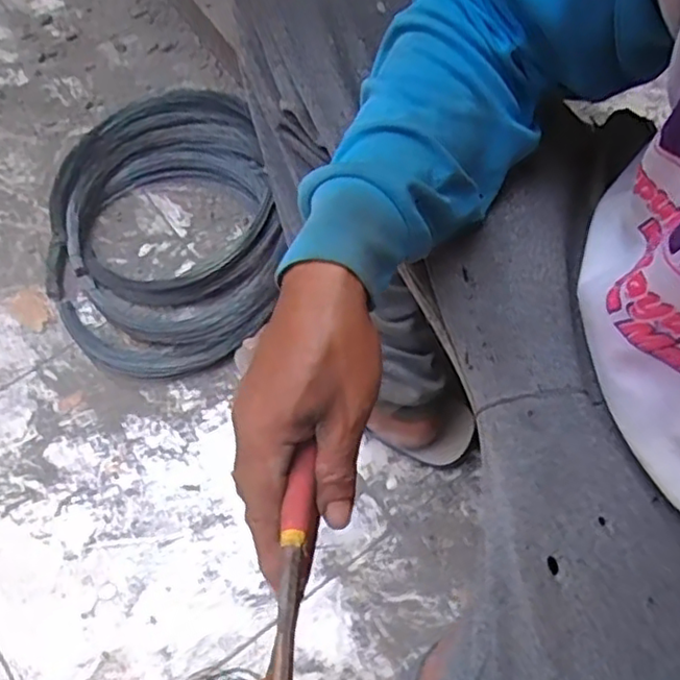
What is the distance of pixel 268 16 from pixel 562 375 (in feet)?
1.006

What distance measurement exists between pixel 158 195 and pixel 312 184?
0.553m

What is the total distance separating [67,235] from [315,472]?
0.595m

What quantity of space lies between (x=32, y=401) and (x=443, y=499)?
471 mm

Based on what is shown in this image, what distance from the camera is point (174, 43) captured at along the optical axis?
0.968 m

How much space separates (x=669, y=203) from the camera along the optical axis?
0.355 metres

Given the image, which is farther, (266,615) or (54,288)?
(54,288)

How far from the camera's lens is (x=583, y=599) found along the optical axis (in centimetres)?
36.3

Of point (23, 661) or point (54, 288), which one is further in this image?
point (54, 288)

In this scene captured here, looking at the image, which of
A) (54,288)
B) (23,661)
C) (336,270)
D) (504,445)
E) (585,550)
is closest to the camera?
(336,270)

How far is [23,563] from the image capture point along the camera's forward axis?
0.715 m

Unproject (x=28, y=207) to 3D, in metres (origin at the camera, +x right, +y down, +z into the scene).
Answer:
(-0.390, -0.167, 0.862)

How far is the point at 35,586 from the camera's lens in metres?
0.707

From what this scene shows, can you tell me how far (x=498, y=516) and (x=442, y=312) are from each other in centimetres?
13.1

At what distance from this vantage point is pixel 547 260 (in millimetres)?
444

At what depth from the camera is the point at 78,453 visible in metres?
0.758

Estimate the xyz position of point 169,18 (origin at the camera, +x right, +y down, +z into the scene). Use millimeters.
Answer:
(-243, -459, 981)

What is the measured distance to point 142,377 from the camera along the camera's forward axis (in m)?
0.777

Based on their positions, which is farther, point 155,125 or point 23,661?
point 155,125

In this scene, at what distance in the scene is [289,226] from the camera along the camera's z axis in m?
0.608

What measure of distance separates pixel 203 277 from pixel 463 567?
0.425 m

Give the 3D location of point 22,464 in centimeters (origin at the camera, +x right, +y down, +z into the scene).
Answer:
(-34.8, 13.6, 75.3)

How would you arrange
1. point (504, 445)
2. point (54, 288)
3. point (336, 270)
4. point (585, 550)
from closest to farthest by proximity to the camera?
point (336, 270), point (585, 550), point (504, 445), point (54, 288)
